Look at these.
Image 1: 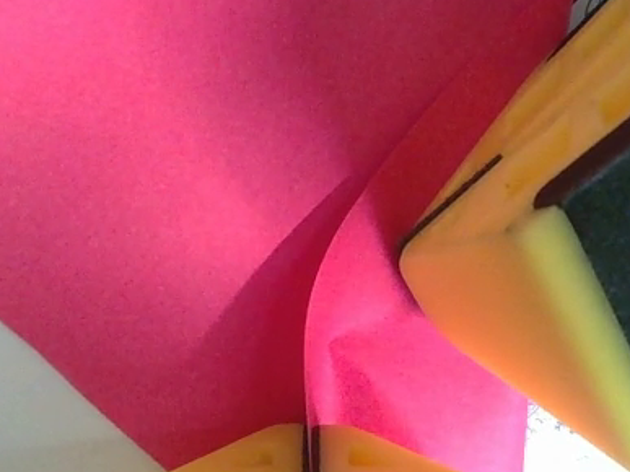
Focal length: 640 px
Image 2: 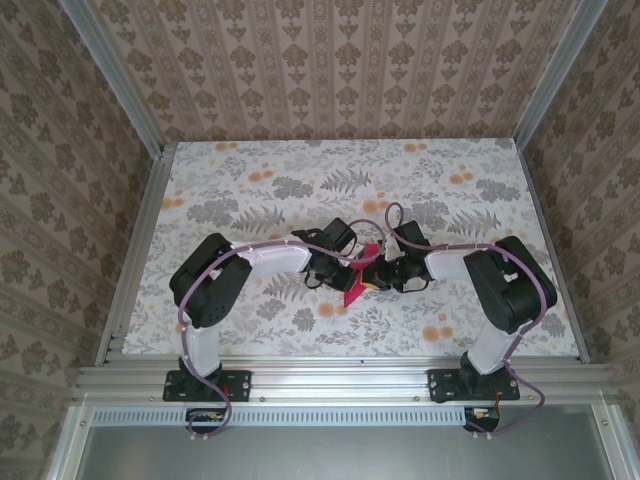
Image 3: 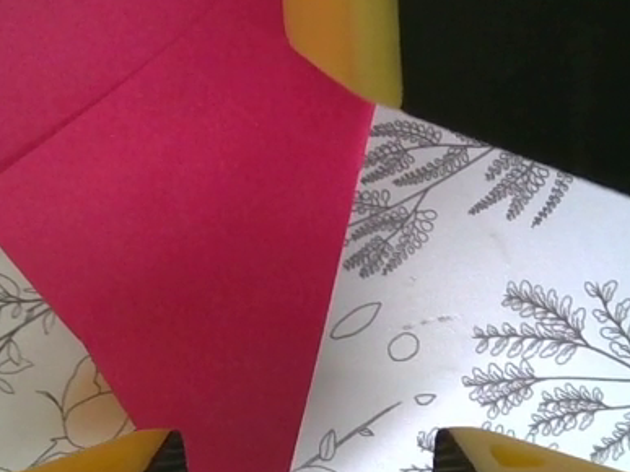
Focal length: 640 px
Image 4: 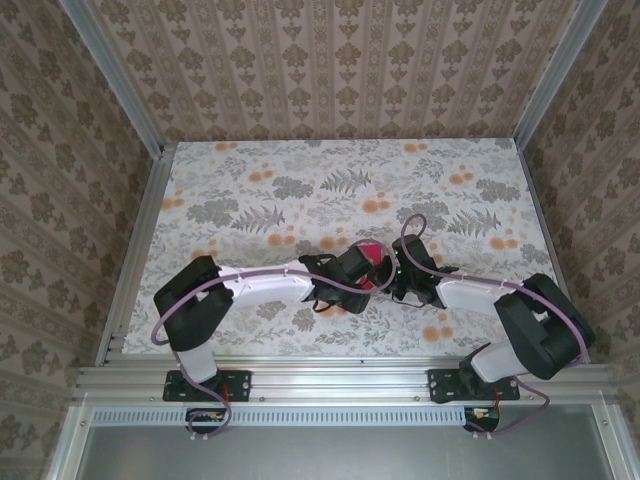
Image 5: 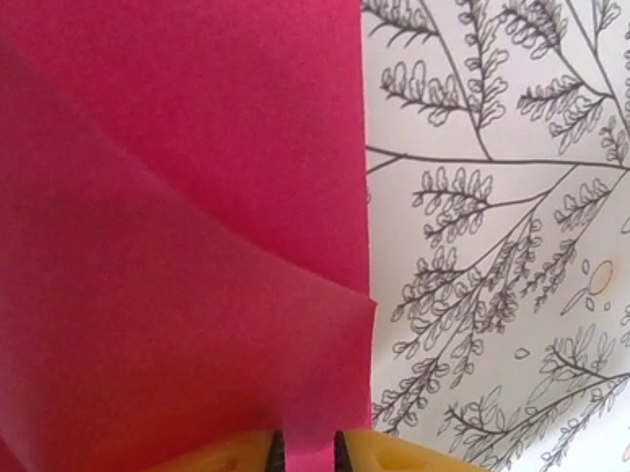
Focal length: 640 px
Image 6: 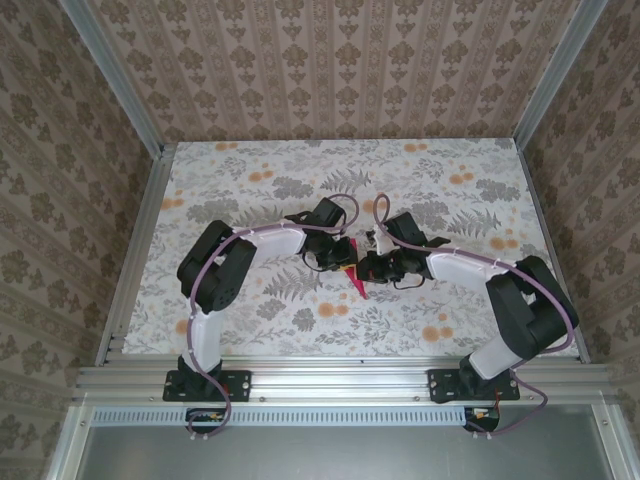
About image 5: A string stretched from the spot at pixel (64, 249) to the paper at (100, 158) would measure 1.1 centimeters.
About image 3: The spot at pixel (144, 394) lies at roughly 11.8 centimeters from the camera.
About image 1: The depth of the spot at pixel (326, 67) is 8.7 centimeters.
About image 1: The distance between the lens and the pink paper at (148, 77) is 7.9 centimeters.
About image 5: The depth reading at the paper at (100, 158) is 6.6 centimeters.
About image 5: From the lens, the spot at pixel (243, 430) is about 9.2 centimeters away.
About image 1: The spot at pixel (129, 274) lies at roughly 8.3 centimeters from the camera.
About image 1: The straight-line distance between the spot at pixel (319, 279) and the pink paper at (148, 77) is 3.6 centimeters.
